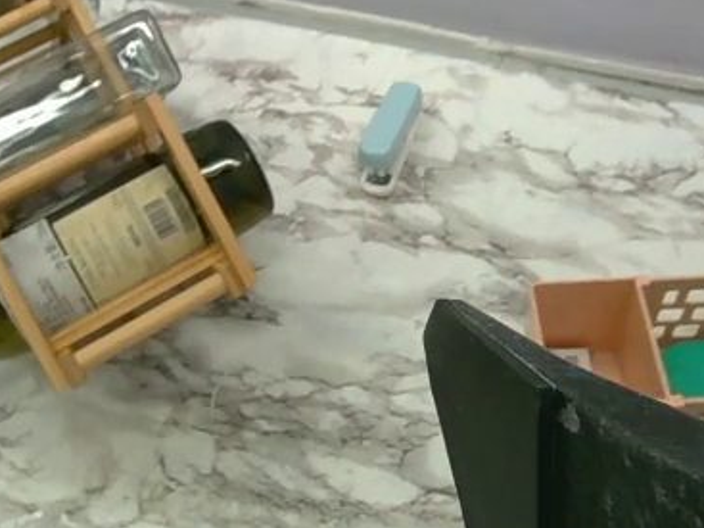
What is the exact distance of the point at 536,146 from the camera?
0.73 m

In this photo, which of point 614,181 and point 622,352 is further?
point 614,181

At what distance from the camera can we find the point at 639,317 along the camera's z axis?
537 mm

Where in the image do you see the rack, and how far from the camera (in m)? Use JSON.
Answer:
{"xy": [154, 319], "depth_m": 0.465}

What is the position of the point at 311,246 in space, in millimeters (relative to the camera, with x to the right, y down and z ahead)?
(-35, -15, 687)

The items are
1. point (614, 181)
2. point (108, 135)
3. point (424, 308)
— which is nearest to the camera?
point (108, 135)

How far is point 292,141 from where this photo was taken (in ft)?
2.49

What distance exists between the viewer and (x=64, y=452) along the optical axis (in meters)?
0.59

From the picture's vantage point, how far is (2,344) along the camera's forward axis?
18.73 inches

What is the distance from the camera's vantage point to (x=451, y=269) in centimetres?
66.3

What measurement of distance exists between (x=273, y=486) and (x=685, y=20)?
50.9 centimetres

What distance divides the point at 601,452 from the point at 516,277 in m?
0.57

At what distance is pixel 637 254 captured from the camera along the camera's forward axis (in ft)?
2.16

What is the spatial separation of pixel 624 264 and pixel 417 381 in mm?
180

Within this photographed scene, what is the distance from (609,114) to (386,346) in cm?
29.3

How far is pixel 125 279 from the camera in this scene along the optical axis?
0.49 metres

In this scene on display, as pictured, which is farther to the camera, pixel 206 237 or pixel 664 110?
pixel 664 110

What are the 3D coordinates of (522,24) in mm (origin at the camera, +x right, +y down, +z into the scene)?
(155, -224, 797)
